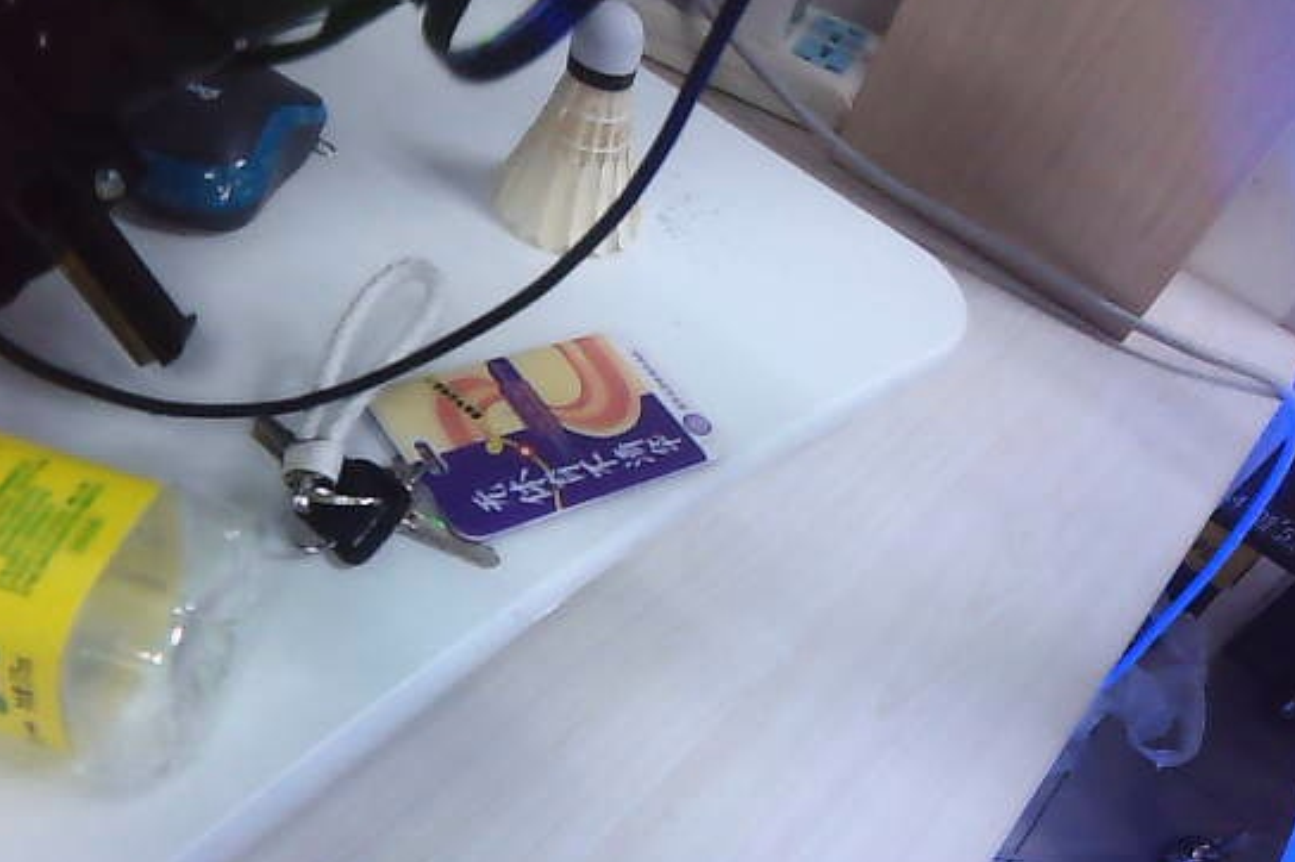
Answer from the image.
the white feather shuttlecock_width (mm): 36
the white feather shuttlecock maximum length (mm): 86
